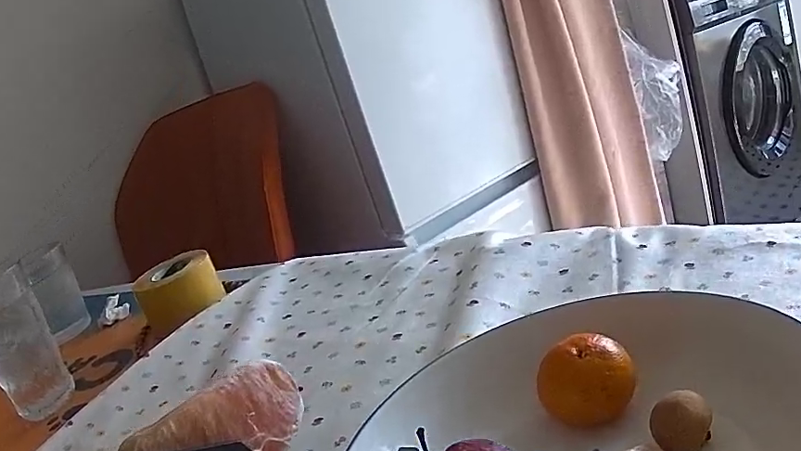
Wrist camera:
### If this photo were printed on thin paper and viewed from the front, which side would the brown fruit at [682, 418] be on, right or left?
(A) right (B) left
(A) right

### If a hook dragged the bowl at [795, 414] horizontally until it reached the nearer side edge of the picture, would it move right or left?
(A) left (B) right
(B) right

